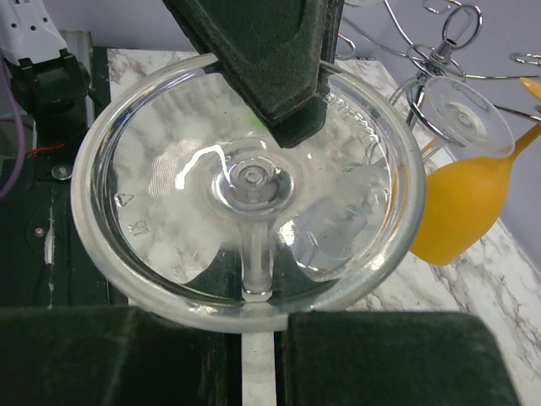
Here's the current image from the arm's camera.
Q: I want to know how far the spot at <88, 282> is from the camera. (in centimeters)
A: The spot at <88, 282> sits about 41.9 cm away.
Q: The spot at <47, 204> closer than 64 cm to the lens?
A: yes
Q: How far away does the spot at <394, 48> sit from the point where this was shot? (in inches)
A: 35.4 in.
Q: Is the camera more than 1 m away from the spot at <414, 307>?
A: no
